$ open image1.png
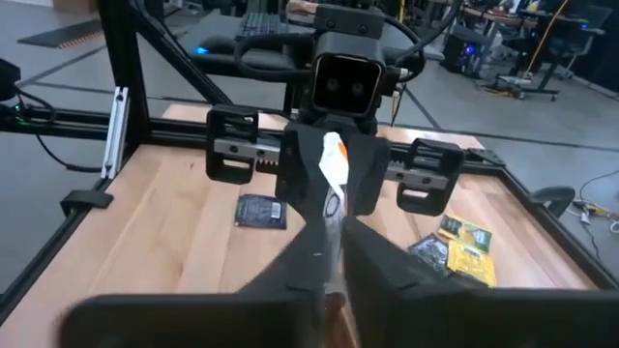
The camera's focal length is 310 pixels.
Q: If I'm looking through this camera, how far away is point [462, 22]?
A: ~4.63 meters.
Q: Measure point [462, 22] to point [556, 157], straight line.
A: ~2.87 meters.
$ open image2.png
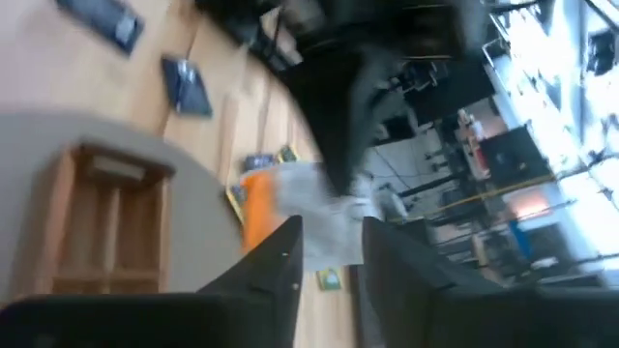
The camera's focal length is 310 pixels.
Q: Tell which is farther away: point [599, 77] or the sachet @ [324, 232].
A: Point [599, 77].
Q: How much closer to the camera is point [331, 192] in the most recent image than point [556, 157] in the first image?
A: 2.53 meters.
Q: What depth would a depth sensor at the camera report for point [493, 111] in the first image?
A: ~3.43 meters.
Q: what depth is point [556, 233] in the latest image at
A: ~3.38 meters.
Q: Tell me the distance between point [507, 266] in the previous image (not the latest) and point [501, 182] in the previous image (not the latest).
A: ~0.25 meters.
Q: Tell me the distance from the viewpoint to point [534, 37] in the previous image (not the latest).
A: ~3.83 meters.
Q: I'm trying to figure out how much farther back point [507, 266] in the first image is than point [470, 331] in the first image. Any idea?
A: ~0.41 meters.
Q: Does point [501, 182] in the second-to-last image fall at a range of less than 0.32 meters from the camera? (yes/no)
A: No.
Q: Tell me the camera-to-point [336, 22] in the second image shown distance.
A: ~0.18 meters.
